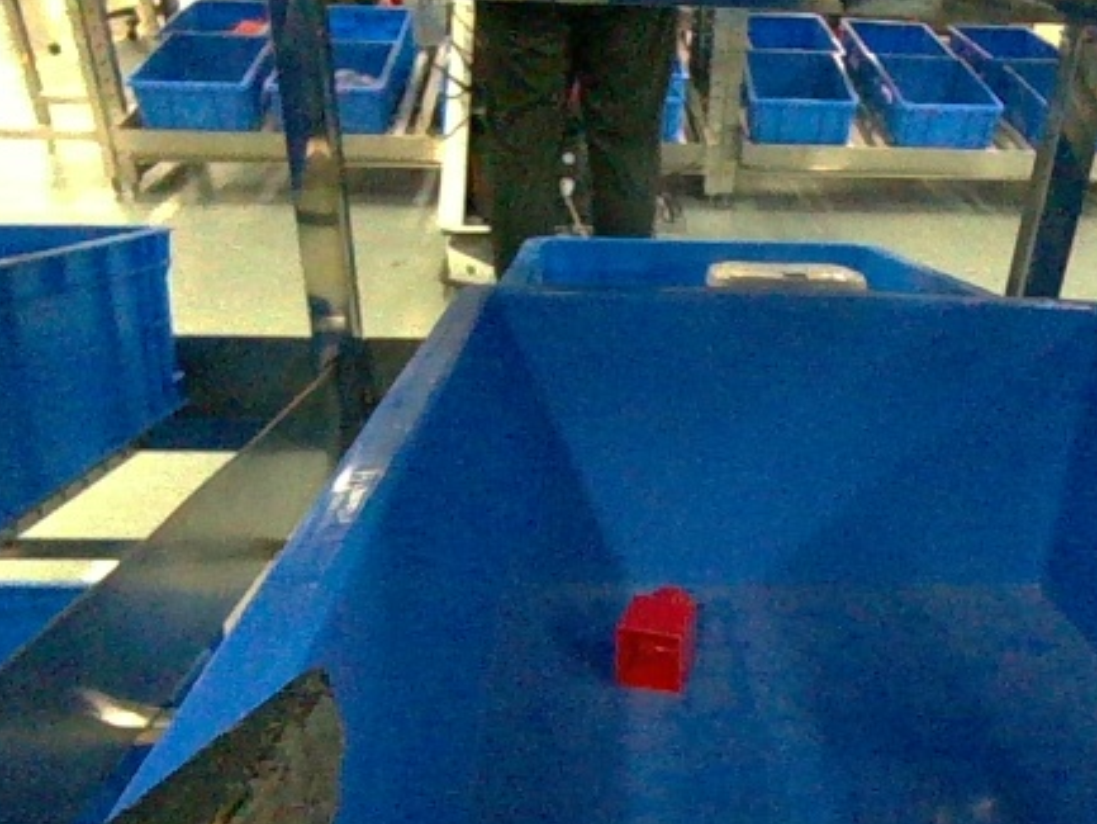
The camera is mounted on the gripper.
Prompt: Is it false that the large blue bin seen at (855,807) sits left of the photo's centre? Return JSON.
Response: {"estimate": "yes"}

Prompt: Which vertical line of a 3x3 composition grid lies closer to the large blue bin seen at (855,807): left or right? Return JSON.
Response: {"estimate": "right"}

